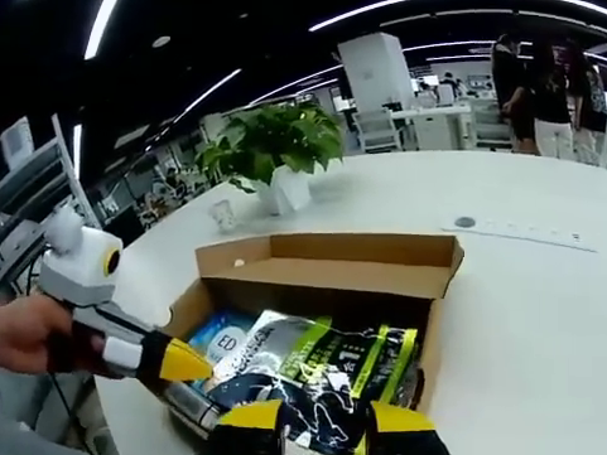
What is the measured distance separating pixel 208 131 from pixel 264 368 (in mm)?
6781

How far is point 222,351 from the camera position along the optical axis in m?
0.280

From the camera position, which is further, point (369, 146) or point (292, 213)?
point (369, 146)

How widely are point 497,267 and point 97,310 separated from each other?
46.8 centimetres

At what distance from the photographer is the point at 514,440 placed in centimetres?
10.4

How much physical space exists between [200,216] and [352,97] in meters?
5.184

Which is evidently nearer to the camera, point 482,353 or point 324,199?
point 482,353

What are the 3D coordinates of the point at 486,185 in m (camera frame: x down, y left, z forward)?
(-0.120, -0.425, 0.522)

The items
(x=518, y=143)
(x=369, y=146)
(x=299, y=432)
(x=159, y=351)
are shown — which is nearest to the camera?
(x=299, y=432)

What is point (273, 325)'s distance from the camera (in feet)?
0.809

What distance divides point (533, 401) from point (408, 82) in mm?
6174

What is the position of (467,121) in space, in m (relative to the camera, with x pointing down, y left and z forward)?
(-1.400, -1.918, 2.630)

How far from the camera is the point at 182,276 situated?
0.597 m

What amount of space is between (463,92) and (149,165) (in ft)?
24.139

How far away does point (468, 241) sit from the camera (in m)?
0.359

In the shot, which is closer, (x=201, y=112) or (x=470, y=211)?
(x=470, y=211)

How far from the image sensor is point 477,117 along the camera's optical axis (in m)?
2.289

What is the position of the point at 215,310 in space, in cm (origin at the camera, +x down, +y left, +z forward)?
(11.0, 12.3, 34.0)

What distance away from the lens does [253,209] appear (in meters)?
0.881

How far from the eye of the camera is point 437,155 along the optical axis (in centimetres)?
85.4

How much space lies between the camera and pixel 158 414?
9.61 inches

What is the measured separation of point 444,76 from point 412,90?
102.7cm

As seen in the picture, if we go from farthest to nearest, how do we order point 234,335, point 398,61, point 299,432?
point 398,61 > point 234,335 > point 299,432
